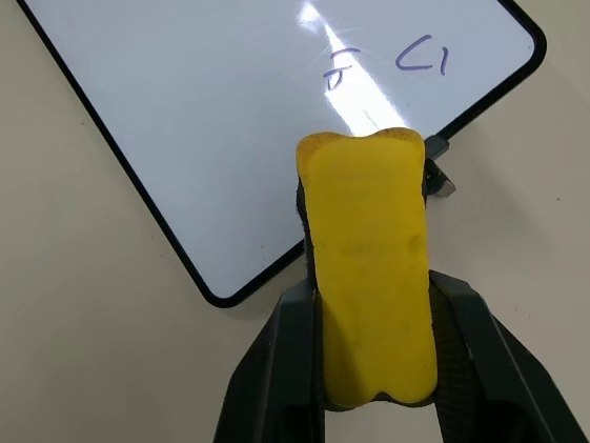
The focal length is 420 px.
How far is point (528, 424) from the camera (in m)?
0.06
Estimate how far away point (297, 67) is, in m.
0.21
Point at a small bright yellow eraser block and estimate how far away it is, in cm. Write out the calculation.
Pixel: (365, 207)
Endpoints: (359, 138), (374, 396)
Size in pixels = sqrt((374 - 359)^2 + (396 - 138)^2) = 258 px
Real size: about 5.5 cm
Distance = focal length * real size / size in pixels = 420 * 5.5 / 258 = 9.0 cm
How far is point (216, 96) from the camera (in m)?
0.22
